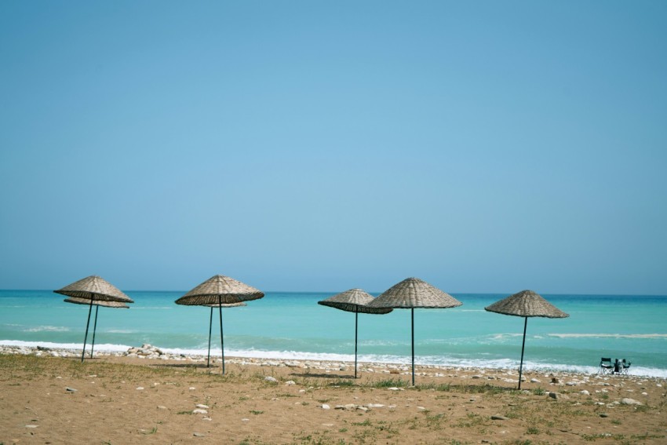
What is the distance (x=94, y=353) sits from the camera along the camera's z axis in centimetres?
2505

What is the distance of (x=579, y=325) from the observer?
51.6 meters

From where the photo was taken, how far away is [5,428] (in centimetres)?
833

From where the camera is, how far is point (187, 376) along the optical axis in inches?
594

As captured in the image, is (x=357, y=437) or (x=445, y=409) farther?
(x=445, y=409)

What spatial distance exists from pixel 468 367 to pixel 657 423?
544 inches

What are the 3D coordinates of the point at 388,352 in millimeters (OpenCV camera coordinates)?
(3005, 7178, 29906)

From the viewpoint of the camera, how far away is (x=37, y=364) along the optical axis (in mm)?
15578

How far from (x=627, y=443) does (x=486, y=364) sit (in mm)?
17613

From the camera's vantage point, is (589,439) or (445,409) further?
(445,409)

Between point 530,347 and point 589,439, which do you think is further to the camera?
point 530,347

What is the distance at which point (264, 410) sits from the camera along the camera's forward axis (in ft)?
34.4

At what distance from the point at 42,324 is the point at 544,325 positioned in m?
43.9

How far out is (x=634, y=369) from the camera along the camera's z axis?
24219mm

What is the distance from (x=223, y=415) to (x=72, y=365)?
860cm

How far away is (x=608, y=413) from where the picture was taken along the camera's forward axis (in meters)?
11.2

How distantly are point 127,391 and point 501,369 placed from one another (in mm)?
16683

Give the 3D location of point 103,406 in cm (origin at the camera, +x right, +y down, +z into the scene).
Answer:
(-435, 347, 1024)

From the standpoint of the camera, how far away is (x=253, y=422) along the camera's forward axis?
9477 mm

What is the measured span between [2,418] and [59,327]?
3736cm

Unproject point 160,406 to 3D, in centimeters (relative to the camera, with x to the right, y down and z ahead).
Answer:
(-333, 353, 1044)

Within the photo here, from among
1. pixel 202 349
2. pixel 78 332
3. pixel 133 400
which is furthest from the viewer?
pixel 78 332

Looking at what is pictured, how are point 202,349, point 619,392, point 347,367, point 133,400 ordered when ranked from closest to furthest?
point 133,400 < point 619,392 < point 347,367 < point 202,349
